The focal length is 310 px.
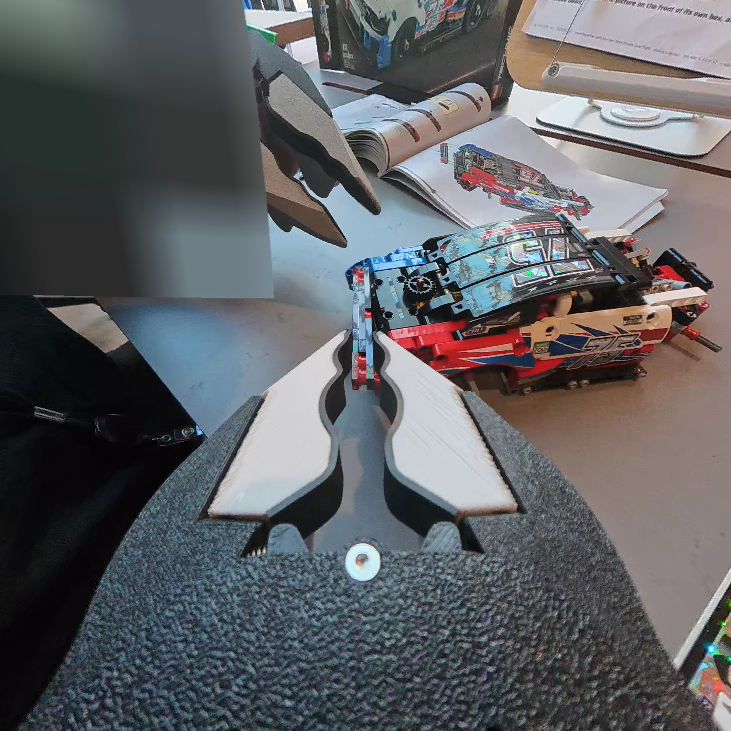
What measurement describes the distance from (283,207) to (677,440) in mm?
287

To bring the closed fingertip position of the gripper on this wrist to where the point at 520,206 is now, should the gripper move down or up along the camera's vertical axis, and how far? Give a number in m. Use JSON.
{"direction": "up", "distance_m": 0.165}

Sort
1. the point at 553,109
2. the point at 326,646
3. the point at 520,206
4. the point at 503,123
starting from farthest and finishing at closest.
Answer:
1. the point at 553,109
2. the point at 503,123
3. the point at 520,206
4. the point at 326,646

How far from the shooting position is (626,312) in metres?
0.19

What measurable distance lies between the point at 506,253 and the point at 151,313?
0.30 meters

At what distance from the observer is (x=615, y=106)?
46.3 centimetres

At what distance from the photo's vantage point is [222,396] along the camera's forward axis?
0.23 meters

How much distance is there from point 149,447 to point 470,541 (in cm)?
26.3

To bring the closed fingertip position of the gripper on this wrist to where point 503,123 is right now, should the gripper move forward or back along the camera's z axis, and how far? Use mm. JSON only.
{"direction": "forward", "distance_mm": 253}

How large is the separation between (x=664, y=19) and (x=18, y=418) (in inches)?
26.31

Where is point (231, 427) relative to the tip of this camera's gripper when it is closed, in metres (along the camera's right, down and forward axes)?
(-0.036, 0.031, -0.069)

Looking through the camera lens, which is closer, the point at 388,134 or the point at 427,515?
the point at 427,515

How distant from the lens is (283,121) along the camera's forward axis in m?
0.19

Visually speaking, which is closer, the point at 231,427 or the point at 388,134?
the point at 231,427

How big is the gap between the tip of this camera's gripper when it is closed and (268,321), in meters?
0.15

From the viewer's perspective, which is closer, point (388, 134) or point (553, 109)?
point (388, 134)

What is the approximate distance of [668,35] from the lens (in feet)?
1.07

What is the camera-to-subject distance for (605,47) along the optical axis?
13.84 inches

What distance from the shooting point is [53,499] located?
0.600ft

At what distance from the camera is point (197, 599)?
0.05 m

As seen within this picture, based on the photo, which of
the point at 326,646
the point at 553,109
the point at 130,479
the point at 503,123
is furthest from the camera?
the point at 553,109

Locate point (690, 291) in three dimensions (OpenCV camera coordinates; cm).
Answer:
(20.9, -4.7, 19.7)

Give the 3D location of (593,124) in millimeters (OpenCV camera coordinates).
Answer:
(332, -352, 447)

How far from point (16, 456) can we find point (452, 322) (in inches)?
10.35

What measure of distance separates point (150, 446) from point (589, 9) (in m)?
0.65

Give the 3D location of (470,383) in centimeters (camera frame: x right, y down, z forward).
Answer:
(6.9, 1.2, 20.1)

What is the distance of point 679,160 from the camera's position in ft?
1.26
